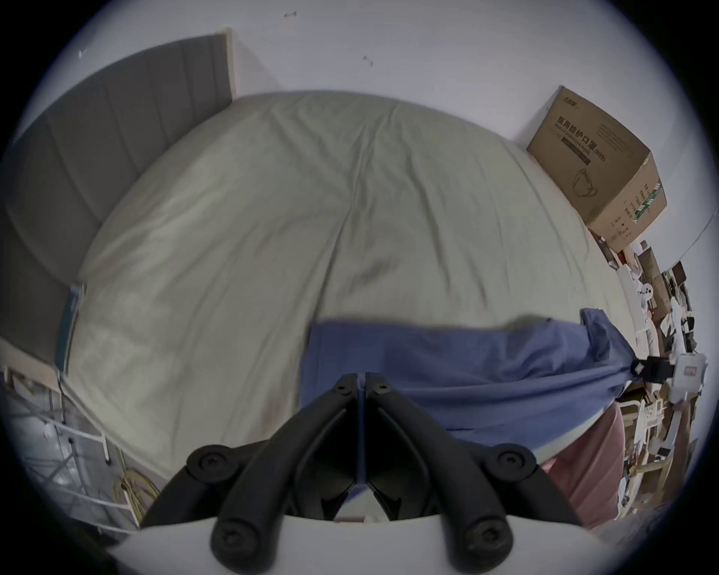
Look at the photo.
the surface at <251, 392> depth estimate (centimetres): 15.8
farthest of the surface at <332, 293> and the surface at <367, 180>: surface at <367, 180>
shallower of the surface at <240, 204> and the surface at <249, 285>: surface at <249, 285>
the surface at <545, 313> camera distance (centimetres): 24.6
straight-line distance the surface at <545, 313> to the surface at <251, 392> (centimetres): 39.4
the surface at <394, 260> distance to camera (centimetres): 24.4
